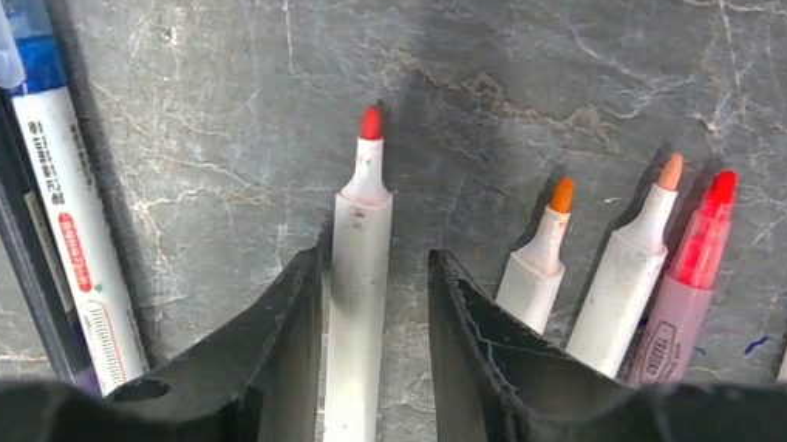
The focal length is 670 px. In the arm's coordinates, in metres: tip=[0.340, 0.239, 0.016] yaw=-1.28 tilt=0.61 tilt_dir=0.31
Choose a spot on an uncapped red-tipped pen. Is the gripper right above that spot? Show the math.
Uncapped red-tipped pen: at (357, 325)
Spot straight below the gripper: (376, 262)
Error right in the image ≈ -0.004 m
Error up in the image ≈ -0.013 m
Image right, in the arm's axes = (cos(yaw), sin(yaw)) = (cos(-1.28), sin(-1.28)) = (0.287, -0.958)
Image up, in the arm's axes = (-sin(yaw), cos(yaw)) = (0.958, 0.287)
Move = error right · image right + error up · image up = -0.004 · (0.287, -0.958) + (-0.013) · (0.958, 0.287) = (-0.014, 0.000) m
Goal = tip + move = (0.340, 0.239) + (-0.014, 0.000) = (0.326, 0.239) m
Distance to move = √((-0.014)² + 0.000²) = 0.014 m
Lined up (within 0.02 m)? 0.014 < 0.02, so yes
